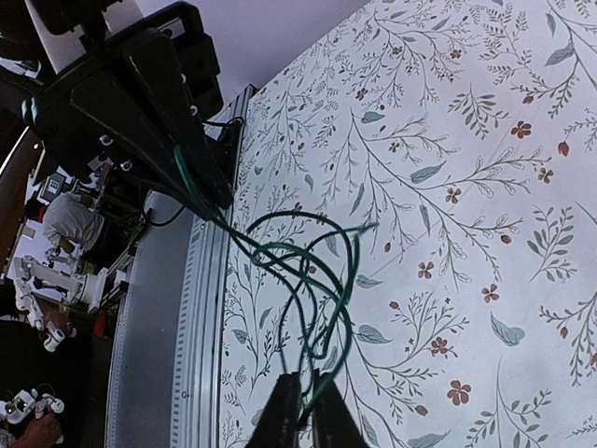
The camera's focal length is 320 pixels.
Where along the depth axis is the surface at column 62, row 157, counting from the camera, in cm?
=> around 13.4cm
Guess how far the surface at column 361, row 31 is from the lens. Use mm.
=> around 425mm
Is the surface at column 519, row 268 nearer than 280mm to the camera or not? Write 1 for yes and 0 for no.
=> 1
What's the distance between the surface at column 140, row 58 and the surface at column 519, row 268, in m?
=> around 0.239m
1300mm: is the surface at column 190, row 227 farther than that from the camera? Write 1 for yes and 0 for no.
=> 0
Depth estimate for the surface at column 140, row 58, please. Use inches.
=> around 4.2in
